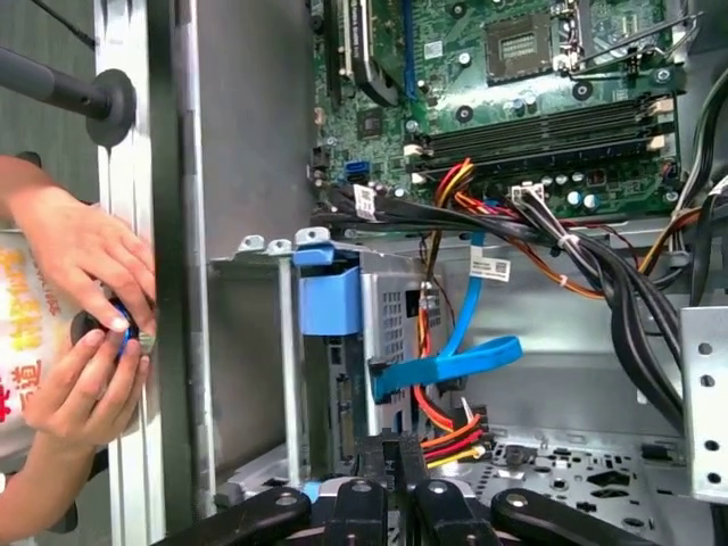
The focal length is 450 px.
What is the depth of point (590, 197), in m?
0.27
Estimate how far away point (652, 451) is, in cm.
27.1
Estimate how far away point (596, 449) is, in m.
0.29
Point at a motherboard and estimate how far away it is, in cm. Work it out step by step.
Position in the image: (552, 91)
Endpoints: (316, 106), (675, 109)
Apparent span = √((675 - 316)² + (109 - 106)²) = 359 px
Physical span ≈ 24.4 cm
Depth = focal length × physical span / apparent span = 450 × 24.4 / 359 = 30.6 cm
